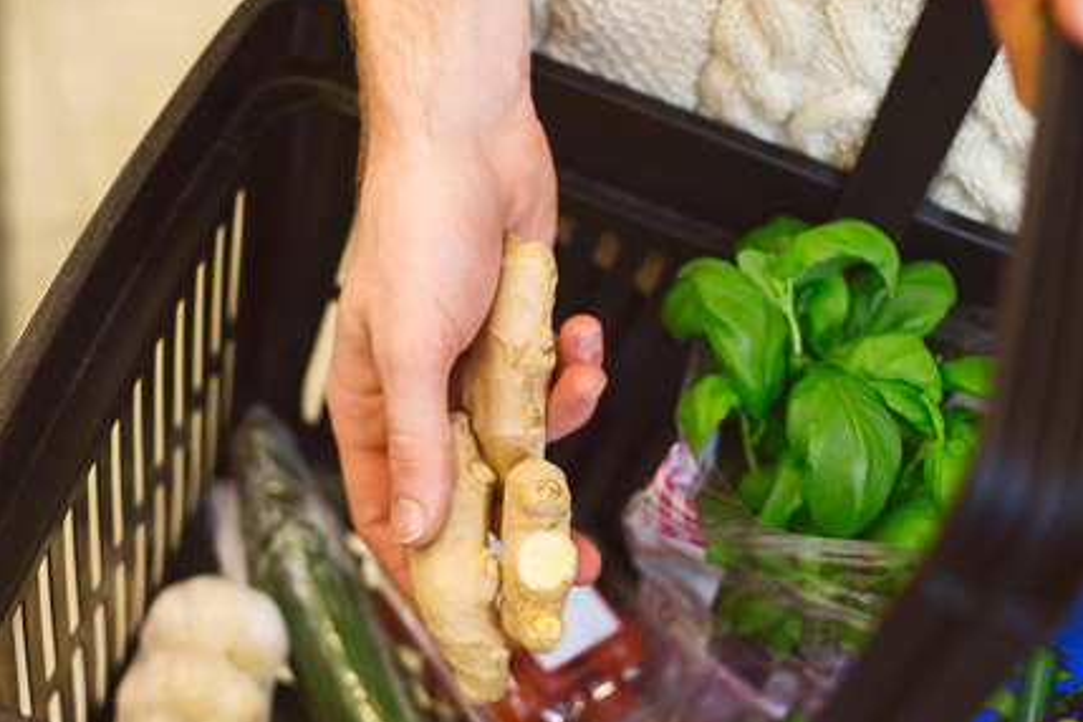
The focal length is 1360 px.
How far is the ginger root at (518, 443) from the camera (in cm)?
60.7
